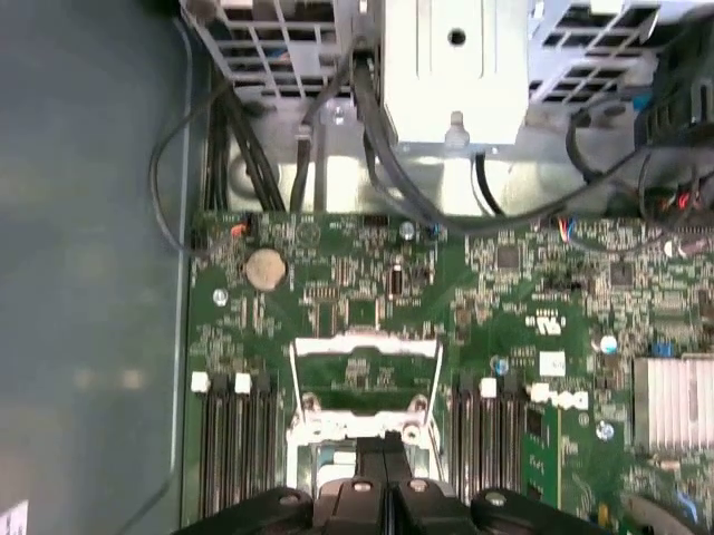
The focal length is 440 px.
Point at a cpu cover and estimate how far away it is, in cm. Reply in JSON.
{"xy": [362, 347], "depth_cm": 21.7}
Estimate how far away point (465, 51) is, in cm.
14.7
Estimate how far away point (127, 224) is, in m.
0.170
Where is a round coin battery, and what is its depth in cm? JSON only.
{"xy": [267, 269], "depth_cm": 22.0}
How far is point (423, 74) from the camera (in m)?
0.147
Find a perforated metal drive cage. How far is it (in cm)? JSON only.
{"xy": [577, 42], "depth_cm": 18.0}
